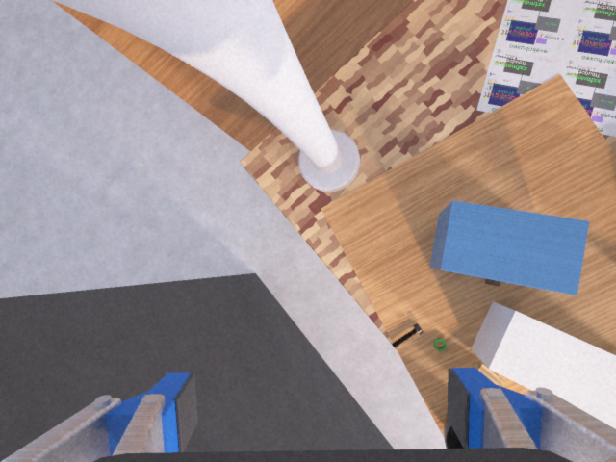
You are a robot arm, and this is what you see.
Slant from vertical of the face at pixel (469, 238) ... 90 deg
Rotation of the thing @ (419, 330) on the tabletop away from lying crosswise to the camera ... 35 deg
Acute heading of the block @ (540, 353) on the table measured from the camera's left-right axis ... 25 deg
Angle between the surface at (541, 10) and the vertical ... 90 deg
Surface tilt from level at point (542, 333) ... 0 deg
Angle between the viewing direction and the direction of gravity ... 13 deg
